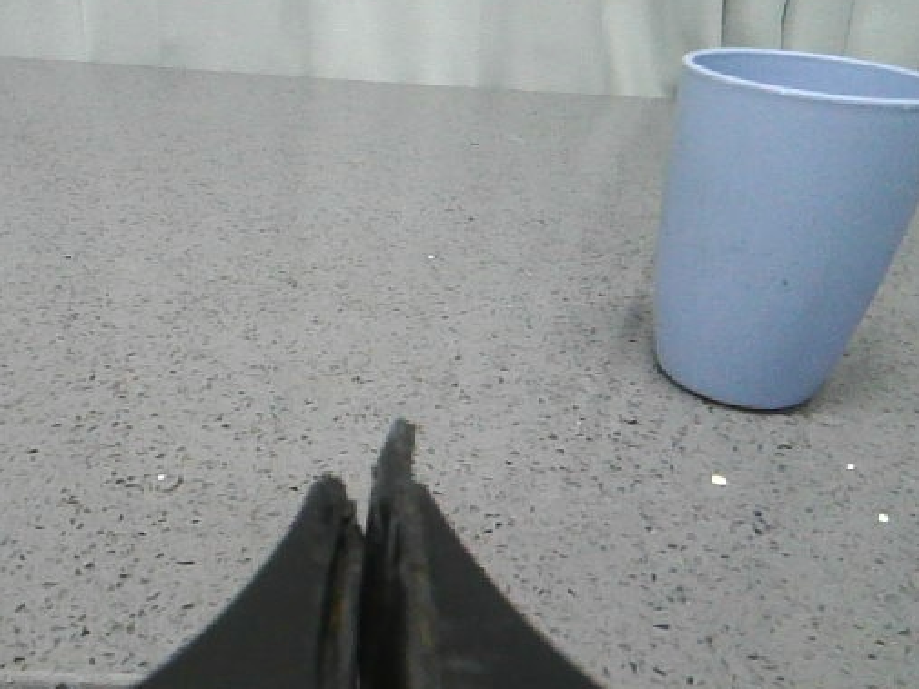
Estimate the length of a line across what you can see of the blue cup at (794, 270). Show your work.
Physical span: about 12.1 cm
Edge pixels: (776, 411), (823, 54)
Span in pixels = sqrt((823 - 776)^2 + (411 - 54)^2) = 360 px
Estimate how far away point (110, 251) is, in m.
0.39
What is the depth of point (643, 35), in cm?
75.3
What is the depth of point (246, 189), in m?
0.48
